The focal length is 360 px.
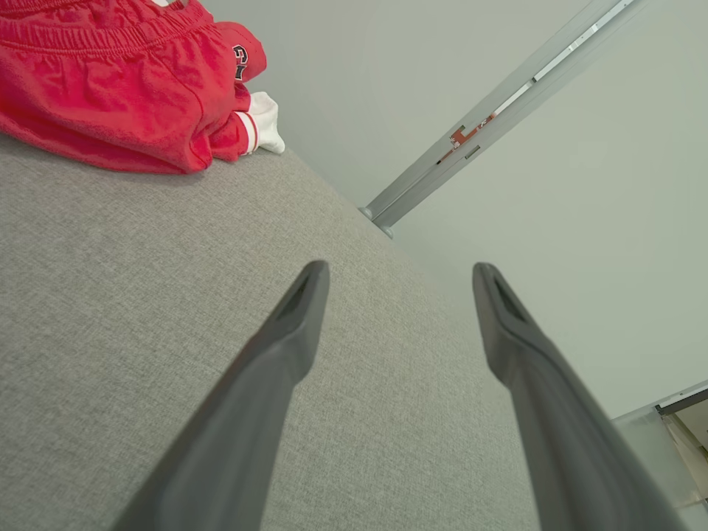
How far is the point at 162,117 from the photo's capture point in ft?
0.790

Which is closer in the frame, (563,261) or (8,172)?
(8,172)

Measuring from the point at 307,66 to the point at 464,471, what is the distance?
670mm

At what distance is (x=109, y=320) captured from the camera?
193mm

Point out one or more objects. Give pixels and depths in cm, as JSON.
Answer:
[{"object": "garment", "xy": [88, 96], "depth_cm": 22.9}]

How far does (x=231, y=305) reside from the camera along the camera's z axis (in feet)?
0.796

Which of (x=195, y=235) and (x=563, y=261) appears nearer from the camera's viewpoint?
(x=195, y=235)

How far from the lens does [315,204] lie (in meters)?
0.390

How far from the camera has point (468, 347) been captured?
43.7cm

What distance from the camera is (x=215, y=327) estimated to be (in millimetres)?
228

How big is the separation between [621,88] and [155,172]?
28.80 inches

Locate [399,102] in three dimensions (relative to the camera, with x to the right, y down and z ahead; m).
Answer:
(0.086, -0.307, 0.661)

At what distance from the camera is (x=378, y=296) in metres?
0.363

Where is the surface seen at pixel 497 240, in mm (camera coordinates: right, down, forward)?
(321, -57, 779)

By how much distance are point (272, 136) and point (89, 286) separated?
239mm

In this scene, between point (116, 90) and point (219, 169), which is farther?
point (219, 169)

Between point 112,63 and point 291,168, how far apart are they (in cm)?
19.2

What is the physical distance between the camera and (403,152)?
710 millimetres
